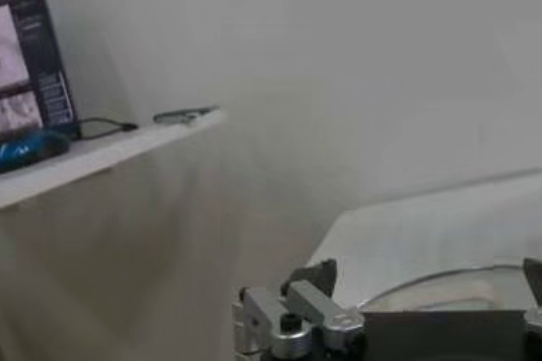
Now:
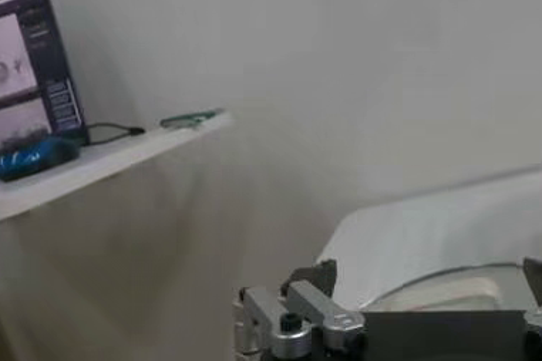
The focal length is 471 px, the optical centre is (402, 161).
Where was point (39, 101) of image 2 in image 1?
[30, 94]
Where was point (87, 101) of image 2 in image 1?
[80, 95]
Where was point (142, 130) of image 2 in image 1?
[135, 125]
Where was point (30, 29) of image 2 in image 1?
[23, 21]
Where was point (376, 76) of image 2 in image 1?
[373, 75]
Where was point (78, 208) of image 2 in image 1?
[69, 203]
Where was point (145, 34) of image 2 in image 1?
[141, 29]
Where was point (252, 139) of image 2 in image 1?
[247, 137]
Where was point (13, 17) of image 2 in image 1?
[6, 9]
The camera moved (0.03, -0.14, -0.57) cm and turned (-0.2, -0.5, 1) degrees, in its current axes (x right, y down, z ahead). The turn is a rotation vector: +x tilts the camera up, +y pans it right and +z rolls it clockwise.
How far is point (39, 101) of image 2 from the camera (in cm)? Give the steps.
Match in image 1: (30, 94)
Lens distortion: too large to triangulate
Depth ≈ 71.2 cm
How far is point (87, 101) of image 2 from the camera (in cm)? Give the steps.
Match in image 1: (80, 95)
Lens distortion: small
Without the rotation = (80, 95) rotated by (0.2, 0.5, -1) degrees = (85, 99)
Shift in x = 85 - 87 = -2 px, too small to triangulate
Depth ≈ 80.9 cm
